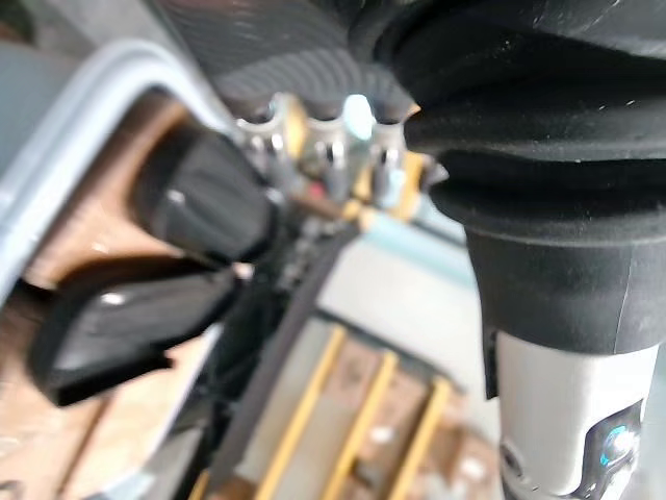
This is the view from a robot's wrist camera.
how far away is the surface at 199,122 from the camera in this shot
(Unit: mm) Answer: about 309 mm
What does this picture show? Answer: A blurry close-up of robot equipment, with a ribbed black sleeve above a pale cylindrical part on the right, shiny black pieces over a brown surface on the left, and yellow strips at the bottom.
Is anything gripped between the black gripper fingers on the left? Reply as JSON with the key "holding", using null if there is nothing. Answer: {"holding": null}
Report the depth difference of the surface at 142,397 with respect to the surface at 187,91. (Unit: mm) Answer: about 169 mm
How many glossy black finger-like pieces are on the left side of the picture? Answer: Two.
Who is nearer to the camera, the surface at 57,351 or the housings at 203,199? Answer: the surface at 57,351
